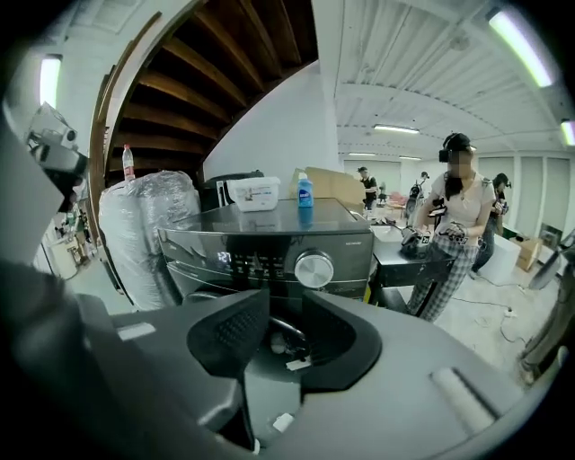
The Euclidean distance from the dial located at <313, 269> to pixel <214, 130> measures 200.5 cm.
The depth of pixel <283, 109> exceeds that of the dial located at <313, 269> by 113.0 cm.
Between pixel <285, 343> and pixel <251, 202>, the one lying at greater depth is pixel <251, 202>.
